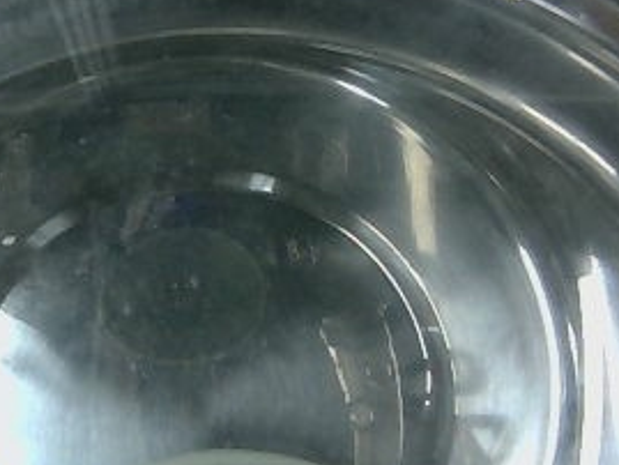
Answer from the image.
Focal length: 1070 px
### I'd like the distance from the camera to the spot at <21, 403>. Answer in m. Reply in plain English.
Looks like 0.263m.

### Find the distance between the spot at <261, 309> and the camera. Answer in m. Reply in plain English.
That's 0.277m.

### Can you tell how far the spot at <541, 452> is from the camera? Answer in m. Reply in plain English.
The depth is 0.273m.

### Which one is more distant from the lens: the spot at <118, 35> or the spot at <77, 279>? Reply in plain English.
The spot at <77, 279> is further.

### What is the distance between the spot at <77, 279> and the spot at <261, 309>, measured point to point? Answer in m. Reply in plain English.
Just about 0.048m.

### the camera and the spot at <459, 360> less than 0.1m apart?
no

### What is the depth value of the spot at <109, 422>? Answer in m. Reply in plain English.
It's roughly 0.272m from the lens.

